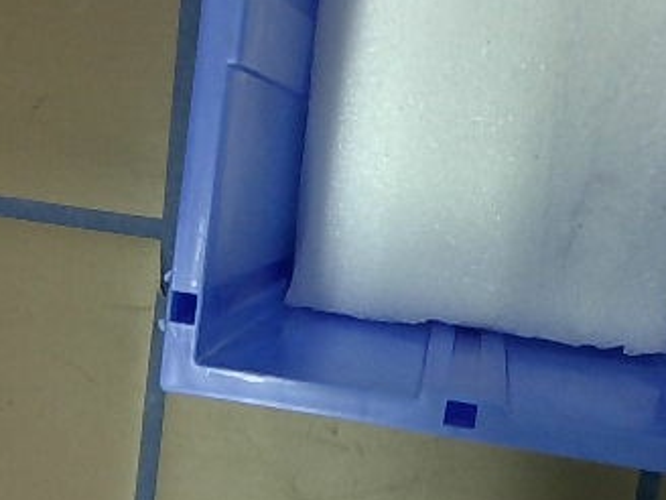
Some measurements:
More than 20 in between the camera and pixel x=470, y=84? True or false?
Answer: false
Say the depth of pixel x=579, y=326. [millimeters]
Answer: 396 mm.
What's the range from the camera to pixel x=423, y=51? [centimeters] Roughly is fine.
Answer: Maybe 40 cm.
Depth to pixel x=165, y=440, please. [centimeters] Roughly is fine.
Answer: It's roughly 46 cm from the lens.
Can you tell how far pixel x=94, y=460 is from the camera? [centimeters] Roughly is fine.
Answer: Its depth is about 47 cm.
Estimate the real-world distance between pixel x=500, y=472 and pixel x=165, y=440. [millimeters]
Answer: Somewhere around 163 mm.
